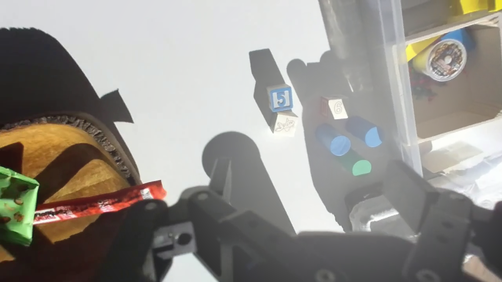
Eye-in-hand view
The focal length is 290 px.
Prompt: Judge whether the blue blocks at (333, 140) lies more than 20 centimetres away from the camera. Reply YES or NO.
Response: YES

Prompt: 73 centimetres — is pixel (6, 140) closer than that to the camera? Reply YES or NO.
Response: YES

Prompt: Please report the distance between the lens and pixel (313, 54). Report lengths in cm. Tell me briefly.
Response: The camera sees pixel (313, 54) at a depth of 40.0 centimetres.

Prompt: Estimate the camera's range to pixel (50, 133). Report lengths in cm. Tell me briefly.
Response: Seen from the camera, pixel (50, 133) lies at a depth of 36.3 centimetres.

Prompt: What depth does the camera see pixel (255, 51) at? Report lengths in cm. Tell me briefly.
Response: Pixel (255, 51) lies at roughly 38.9 centimetres from the camera.

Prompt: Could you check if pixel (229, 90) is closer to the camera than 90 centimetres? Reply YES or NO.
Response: YES

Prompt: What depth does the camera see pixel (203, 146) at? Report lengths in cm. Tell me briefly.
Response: Measured from the camera, pixel (203, 146) is 42.4 centimetres away.

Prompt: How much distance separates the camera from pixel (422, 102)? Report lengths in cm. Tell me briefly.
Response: The range from the camera to pixel (422, 102) is 42.1 centimetres.

